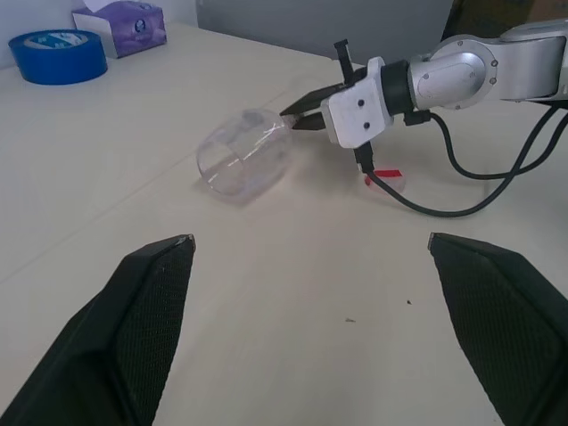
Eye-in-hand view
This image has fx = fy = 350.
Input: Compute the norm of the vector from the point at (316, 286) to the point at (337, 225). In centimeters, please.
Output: about 7.0 cm
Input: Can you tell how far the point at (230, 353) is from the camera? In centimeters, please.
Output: about 21.1 cm
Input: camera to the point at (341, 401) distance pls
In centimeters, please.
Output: about 19.2 cm
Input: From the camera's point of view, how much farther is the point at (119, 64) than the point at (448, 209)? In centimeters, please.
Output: about 26.7 cm
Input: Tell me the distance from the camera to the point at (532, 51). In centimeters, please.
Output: about 25.5 cm
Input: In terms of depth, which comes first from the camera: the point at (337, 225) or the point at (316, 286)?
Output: the point at (316, 286)
